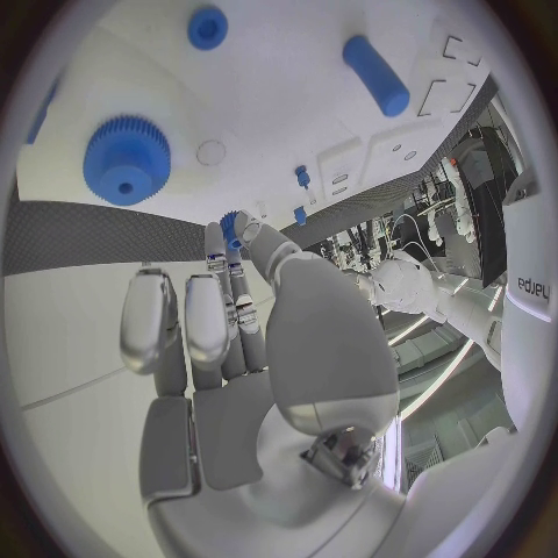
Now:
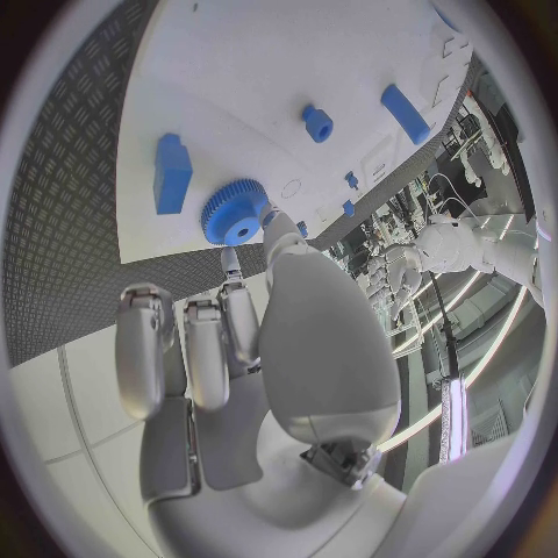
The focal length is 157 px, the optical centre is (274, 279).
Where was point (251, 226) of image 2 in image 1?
[136, 182]
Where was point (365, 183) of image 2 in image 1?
[322, 190]
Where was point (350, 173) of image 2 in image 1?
[302, 168]
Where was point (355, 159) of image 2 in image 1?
[308, 150]
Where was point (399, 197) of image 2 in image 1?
[360, 229]
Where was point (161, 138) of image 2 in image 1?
out of view
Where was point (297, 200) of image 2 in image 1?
[222, 175]
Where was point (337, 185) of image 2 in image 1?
[284, 178]
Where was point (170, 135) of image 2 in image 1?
out of view
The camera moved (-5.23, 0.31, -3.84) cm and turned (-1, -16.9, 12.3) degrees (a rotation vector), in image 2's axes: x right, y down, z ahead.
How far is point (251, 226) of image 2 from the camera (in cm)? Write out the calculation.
In image 1: (136, 182)
Lens distortion: too large to triangulate
Depth by eye ≈ 12.9 cm
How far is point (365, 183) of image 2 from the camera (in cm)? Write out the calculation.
In image 1: (322, 190)
Lens distortion: too large to triangulate
Depth by eye ≈ 23.4 cm
